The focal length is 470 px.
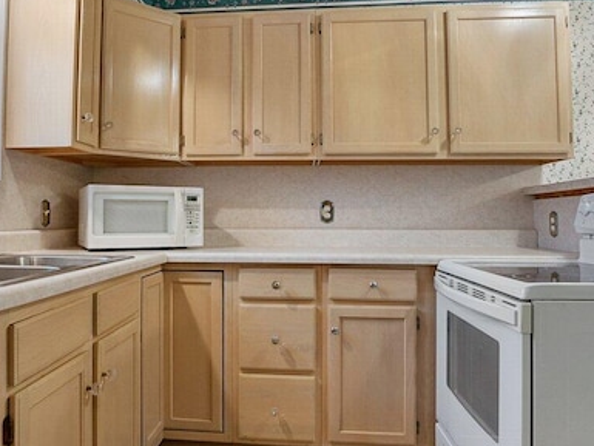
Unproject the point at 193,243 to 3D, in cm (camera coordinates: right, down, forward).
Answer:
(-51, 10, 223)

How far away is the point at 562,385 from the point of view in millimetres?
1175

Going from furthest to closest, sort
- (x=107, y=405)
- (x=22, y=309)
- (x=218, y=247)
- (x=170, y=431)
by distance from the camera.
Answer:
(x=218, y=247), (x=170, y=431), (x=107, y=405), (x=22, y=309)

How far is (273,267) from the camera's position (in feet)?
6.59

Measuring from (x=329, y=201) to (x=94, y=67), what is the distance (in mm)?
1363

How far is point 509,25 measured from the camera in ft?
7.60

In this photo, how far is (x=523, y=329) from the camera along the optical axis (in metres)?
1.18

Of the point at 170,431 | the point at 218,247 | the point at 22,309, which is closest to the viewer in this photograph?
the point at 22,309

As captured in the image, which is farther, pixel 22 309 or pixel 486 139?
pixel 486 139

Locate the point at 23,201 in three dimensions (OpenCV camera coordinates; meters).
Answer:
(-1.16, -0.09, 1.90)

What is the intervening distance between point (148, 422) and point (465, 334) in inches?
48.2

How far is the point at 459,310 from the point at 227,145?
4.36 feet

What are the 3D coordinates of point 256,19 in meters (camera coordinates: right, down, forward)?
(-0.21, -1.01, 2.33)

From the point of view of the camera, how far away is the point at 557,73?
2302mm

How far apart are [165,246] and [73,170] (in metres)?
0.69

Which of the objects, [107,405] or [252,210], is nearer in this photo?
[107,405]

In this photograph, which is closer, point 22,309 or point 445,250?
point 22,309

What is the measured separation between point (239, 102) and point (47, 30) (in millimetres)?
896

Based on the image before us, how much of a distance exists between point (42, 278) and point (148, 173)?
166cm

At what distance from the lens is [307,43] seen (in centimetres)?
232

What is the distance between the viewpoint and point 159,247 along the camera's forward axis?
2167 mm

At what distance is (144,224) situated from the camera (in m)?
2.14

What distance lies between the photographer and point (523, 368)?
1179mm
